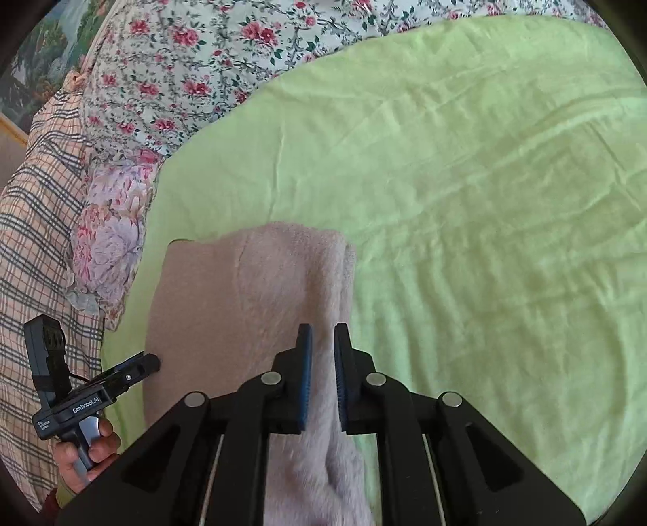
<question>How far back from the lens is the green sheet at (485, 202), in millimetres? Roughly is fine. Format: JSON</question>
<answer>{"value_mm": 157}</answer>
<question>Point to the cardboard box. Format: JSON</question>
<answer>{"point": null}</answer>
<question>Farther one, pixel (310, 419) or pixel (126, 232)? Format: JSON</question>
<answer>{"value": "pixel (126, 232)"}</answer>
